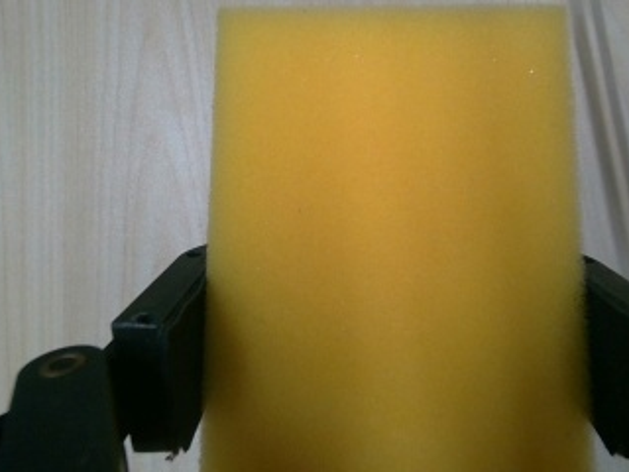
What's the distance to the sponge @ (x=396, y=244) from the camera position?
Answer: 2.6 inches
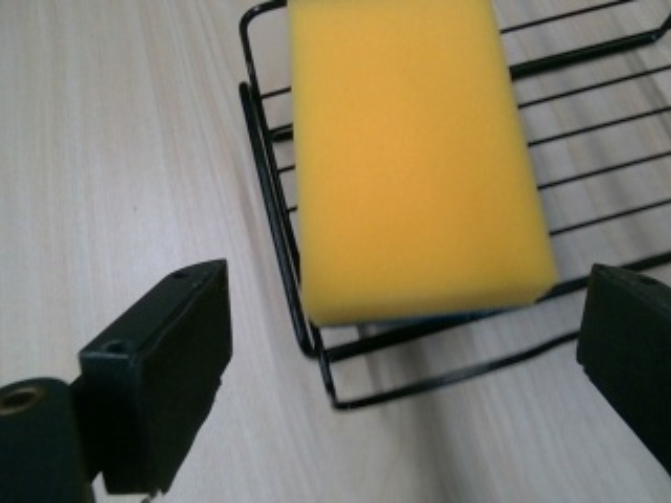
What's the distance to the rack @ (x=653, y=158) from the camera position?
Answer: 7.6 inches
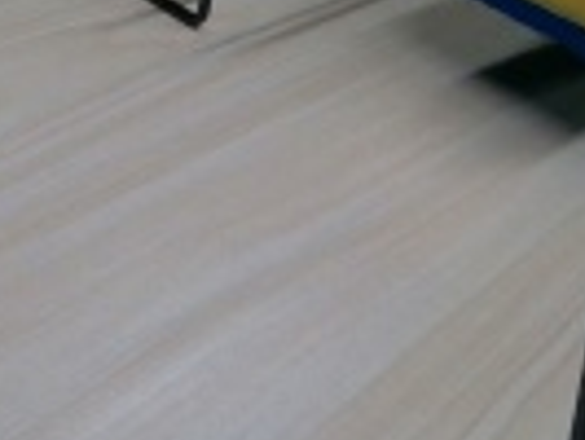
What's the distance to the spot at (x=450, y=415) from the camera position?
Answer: 8.8 inches
